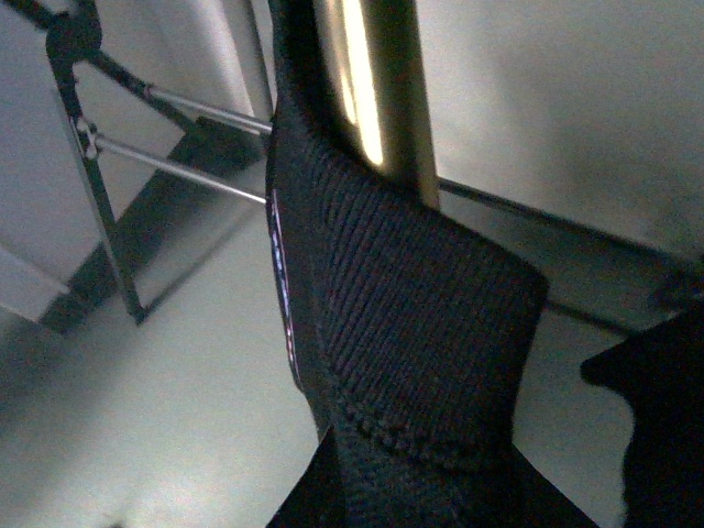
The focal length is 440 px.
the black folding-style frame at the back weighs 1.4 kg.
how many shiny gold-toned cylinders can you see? there's just one.
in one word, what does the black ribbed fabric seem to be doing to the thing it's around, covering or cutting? covering
Distance, the surface at (387,259) to the metal bar at (380,89)? 0.032 metres.
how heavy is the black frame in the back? it weighs 1.4 kg.
Estimate depth: the surface at (359,293). 0.064 metres.
Distance, the surface at (371,502) to the surface at (349,470)? 0.005 metres.
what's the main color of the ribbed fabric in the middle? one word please black
